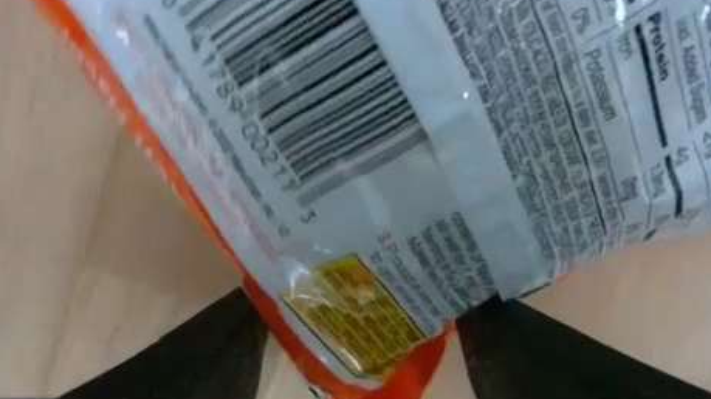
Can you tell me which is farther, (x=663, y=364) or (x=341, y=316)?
(x=663, y=364)

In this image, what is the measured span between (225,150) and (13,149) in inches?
2.58

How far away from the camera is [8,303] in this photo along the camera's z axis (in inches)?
4.25

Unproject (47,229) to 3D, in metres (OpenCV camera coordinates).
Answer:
(-0.069, 0.007, 0.107)

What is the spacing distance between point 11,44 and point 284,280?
8.3cm

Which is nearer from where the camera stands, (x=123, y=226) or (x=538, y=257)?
(x=538, y=257)

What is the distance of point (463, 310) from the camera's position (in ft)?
0.268

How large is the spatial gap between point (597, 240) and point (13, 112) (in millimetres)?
118

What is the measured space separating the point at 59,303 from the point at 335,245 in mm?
75

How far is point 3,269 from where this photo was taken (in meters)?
0.107

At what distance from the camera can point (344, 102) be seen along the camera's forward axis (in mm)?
68

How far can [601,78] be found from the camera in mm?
71

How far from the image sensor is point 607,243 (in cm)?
8.1

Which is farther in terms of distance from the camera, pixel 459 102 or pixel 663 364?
pixel 663 364

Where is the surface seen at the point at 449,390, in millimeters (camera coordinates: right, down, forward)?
(22, 45, 119)

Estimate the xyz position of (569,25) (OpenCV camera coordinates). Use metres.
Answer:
(0.028, -0.023, 0.069)

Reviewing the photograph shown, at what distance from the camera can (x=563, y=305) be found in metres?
0.118

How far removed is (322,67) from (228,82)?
0.013 meters

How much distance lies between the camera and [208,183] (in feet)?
0.248

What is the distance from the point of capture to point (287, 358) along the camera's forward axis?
4.54 inches

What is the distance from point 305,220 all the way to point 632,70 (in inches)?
1.95
